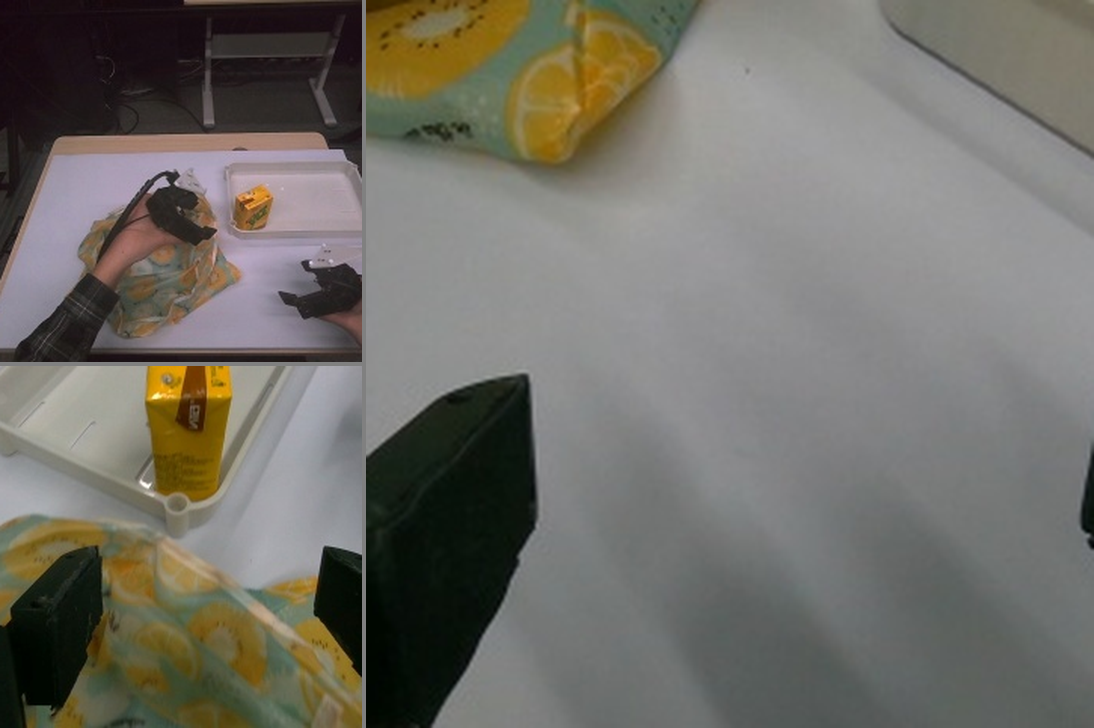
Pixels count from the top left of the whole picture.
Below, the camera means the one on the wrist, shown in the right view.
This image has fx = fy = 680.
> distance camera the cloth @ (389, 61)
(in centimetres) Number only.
16.3
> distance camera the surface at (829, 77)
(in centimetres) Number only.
18.2
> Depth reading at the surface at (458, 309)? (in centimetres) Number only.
15.8
